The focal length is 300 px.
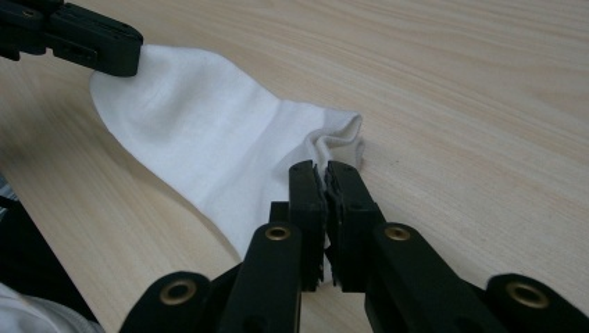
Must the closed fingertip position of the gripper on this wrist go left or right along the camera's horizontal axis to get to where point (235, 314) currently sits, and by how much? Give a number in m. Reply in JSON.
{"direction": "left", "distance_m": 0.018}

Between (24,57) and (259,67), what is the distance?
0.254 m

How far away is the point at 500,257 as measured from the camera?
134mm

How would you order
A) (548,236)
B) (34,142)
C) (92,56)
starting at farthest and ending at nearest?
(34,142), (92,56), (548,236)

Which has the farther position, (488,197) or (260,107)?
(260,107)

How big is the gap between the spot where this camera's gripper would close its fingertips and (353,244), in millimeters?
40

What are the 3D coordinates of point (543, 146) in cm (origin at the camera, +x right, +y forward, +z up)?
(12.8, 15.4, 1.0)

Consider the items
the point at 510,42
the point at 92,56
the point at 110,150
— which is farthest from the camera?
the point at 110,150

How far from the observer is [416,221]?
0.149 m

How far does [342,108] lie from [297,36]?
7.9 cm

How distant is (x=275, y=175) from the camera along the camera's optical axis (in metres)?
0.140

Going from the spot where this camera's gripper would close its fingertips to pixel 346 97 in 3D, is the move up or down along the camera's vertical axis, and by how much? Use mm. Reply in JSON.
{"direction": "up", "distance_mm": 50}

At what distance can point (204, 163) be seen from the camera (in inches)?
6.74

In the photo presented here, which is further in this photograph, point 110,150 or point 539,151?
point 110,150

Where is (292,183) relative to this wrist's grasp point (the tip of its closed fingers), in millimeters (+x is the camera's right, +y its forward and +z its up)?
(-9, -24, 1)

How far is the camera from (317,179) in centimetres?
9.8

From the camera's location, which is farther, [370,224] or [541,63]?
[541,63]

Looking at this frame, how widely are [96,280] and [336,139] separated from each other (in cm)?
15.4

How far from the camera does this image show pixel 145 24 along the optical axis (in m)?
0.281

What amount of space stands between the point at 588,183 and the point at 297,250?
0.519 feet

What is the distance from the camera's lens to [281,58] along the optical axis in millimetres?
222

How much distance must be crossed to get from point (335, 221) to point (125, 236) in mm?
149

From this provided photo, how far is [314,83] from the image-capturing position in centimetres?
20.4

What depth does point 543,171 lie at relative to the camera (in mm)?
148

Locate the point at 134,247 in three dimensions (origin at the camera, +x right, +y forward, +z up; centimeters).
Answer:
(-9.2, 17.3, -4.7)

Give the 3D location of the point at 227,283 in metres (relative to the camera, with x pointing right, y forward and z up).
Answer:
(-0.014, 0.062, -0.024)

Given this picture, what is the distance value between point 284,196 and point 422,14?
7.00 inches
